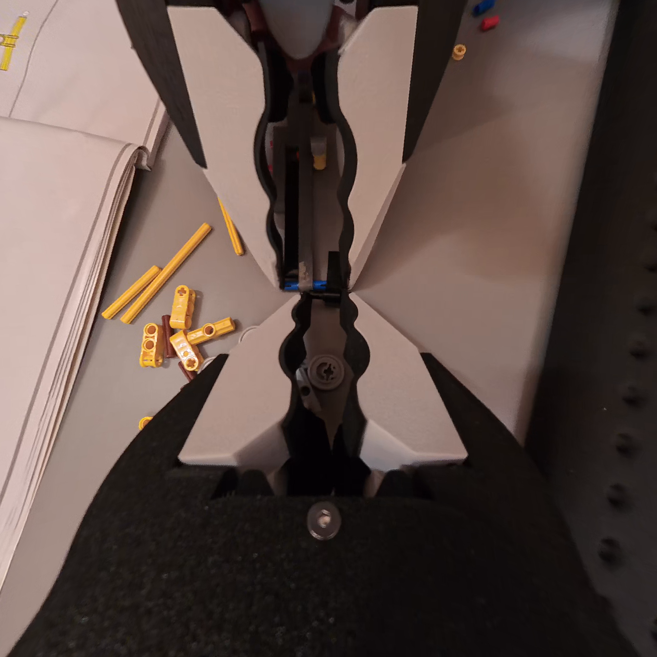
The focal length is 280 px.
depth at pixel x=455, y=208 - 16.0 cm
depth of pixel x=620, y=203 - 14.0 cm
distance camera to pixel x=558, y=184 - 16.0 cm
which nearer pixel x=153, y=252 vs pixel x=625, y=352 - Pixel x=625, y=352
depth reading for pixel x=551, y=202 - 15.9 cm
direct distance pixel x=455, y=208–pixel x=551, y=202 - 5.5 cm
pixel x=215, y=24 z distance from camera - 7.9 cm
